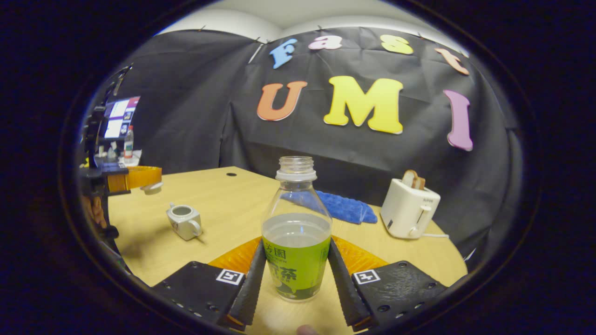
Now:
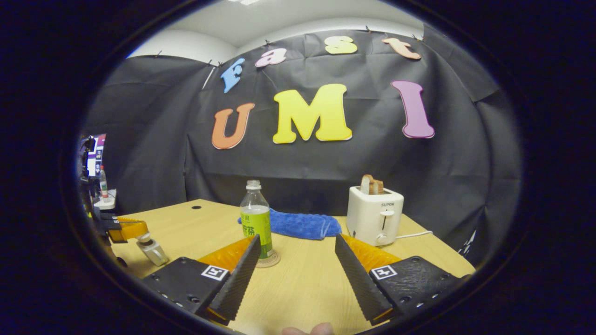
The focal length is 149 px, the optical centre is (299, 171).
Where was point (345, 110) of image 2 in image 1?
[399, 106]
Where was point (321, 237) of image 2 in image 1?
[359, 221]
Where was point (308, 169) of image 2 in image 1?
[356, 154]
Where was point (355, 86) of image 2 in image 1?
[410, 86]
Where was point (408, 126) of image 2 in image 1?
[452, 135]
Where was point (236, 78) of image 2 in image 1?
[288, 56]
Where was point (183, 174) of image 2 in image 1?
[219, 140]
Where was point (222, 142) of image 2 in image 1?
[269, 114]
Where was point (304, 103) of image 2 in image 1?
[360, 91]
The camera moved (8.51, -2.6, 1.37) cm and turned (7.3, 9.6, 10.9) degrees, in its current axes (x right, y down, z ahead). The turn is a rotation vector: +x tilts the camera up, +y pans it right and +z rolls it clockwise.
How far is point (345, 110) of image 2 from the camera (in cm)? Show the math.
Same point in image 1: (399, 106)
Lens distortion: too large to triangulate
Estimated depth ≈ 55.0 cm
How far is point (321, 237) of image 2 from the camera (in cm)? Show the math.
Same point in image 1: (359, 221)
Lens distortion: too large to triangulate
Estimated depth ≈ 40.0 cm
